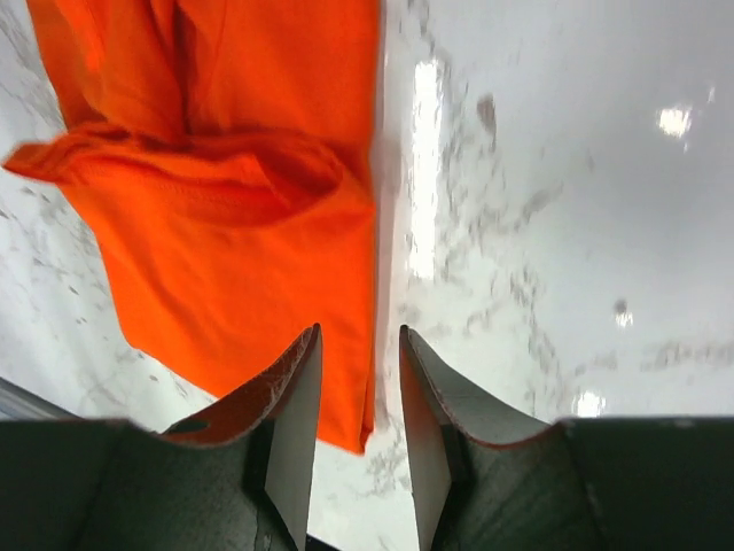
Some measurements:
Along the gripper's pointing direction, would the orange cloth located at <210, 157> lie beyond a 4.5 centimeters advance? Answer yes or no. Yes
